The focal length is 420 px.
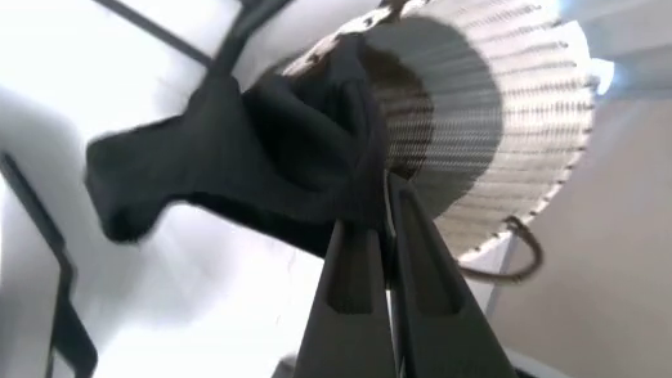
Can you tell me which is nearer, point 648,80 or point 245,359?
point 245,359

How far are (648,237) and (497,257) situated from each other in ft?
1.190

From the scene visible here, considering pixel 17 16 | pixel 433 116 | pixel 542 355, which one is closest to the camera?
pixel 17 16

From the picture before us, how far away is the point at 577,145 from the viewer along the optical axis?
61.3cm

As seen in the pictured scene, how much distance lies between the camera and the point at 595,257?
1035 mm

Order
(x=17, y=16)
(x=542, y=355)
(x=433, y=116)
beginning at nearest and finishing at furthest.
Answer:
(x=17, y=16) < (x=433, y=116) < (x=542, y=355)

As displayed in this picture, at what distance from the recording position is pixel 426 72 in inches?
30.26

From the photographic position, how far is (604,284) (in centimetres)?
99.4

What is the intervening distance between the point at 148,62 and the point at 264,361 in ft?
2.066

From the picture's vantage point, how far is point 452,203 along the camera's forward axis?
26.15 inches

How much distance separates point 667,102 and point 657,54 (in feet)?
0.426

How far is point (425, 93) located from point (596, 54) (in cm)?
69.6

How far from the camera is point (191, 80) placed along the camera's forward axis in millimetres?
758

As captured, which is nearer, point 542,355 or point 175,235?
point 175,235

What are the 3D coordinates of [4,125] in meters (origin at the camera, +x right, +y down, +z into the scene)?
(-0.511, -0.098, 0.643)

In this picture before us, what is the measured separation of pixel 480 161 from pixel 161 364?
2.310ft

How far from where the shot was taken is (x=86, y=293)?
0.722 meters

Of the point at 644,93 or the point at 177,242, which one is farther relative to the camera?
the point at 644,93

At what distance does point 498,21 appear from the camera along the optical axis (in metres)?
0.568

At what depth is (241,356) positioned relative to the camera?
85.3 centimetres

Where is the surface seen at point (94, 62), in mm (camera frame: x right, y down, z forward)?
(-395, -208, 686)

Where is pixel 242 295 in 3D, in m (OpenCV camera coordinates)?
(-0.188, 0.215, 0.842)

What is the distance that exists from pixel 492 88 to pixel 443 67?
0.300 ft
